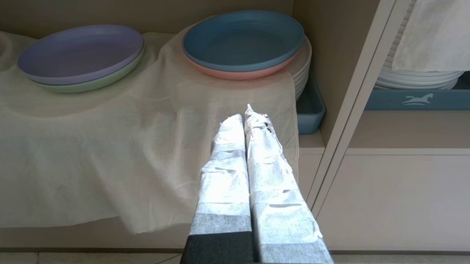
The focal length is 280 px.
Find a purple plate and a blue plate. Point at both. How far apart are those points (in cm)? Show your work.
Purple plate: at (81, 53), depth: about 49.4 cm
Blue plate: at (245, 40), depth: about 50.1 cm
Gap across the image: about 29.0 cm
Depth gap = 50.1 - 49.4 = 0.7 cm
Straight-line distance = sqrt(gap across the image^2 + depth gap^2) = sqrt(29.0^2 + 0.7^2) = 29.0 cm
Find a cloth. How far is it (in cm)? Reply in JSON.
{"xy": [56, 160], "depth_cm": 42.0}
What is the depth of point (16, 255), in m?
0.72
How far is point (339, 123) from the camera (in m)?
0.40
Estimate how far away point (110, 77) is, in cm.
41.5
